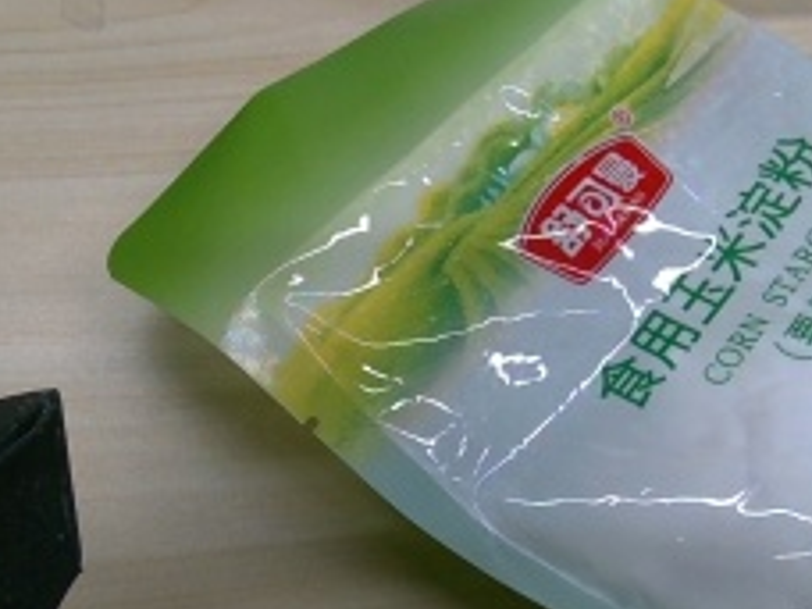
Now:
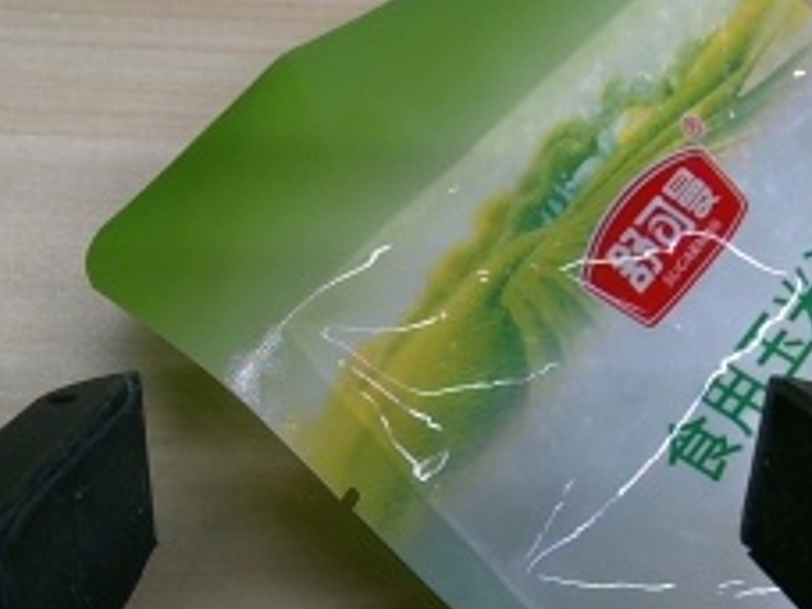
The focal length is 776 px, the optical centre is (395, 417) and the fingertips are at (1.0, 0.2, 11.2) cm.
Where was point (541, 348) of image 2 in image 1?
[479, 306]
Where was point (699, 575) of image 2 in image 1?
[633, 487]
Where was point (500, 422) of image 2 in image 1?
[442, 365]
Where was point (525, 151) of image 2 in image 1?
[462, 149]
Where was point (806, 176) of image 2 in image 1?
[726, 148]
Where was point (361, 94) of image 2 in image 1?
[323, 116]
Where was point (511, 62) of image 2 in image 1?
[453, 79]
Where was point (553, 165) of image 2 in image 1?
[490, 158]
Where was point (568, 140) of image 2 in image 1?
[502, 137]
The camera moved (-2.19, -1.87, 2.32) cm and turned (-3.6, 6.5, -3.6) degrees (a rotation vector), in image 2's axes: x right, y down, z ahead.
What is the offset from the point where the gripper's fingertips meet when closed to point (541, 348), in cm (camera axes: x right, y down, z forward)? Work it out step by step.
Same point in image 1: (479, 306)
Lens distortion: small
Corrected for the turn = (479, 306) rotated by (3.6, -6.5, 3.6) degrees = (399, 259)
Disparity in x = 399 - 541 = -142 px
Pixels from centre = 399 - 395 = 4 px
Depth = (focal length * move right - pixels from centre * move ahead) / disparity = (776 * (-2.19) - 4 * 2.32) / (-142) = (-1699.44 - 9.28) / (-142) = -1708.72 / (-142) = 12.0 cm
Right of the camera = (x - centre x) * depth / focal length = (541 - 395) * 12.0 / 776 = 2.3 cm
Down from the camera = (y - centre y) * depth / focal length = (348 - 417) * 12.0 / 776 = -1.1 cm
Offset = (right, down, depth) - fingertips = (2.3, -1.1, 12.0) - (1.0, 0.2, 11.2) = (1.3, -1.3, 0.8) cm
If I closed now, would that point be between the fingertips? maybe
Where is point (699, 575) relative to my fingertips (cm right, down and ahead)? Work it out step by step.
Same point in image 1: (633, 487)
Lens distortion: small
Corrected for the turn = (633, 487) rotated by (3.6, -6.5, 3.6) degrees = (536, 448)
Disparity in x = 536 - 699 = -163 px
Pixels from centre = 536 - 395 = 141 px
Depth = (focal length * move right - pixels from centre * move ahead) / disparity = (776 * (-2.19) - 141 * 2.32) / (-163) = (-1699.44 - 327.12) / (-163) = -2026.56 / (-163) = 12.4 cm
Right of the camera = (x - centre x) * depth / focal length = (699 - 395) * 12.4 / 776 = 4.9 cm
Down from the camera = (y - centre y) * depth / focal length = (575 - 417) * 12.4 / 776 = 2.5 cm
Offset = (right, down, depth) - fingertips = (4.9, 2.5, 12.4) - (1.0, 0.2, 11.2) = (3.9, 2.3, 1.2) cm
If I closed now, would that point be between the fingertips? no
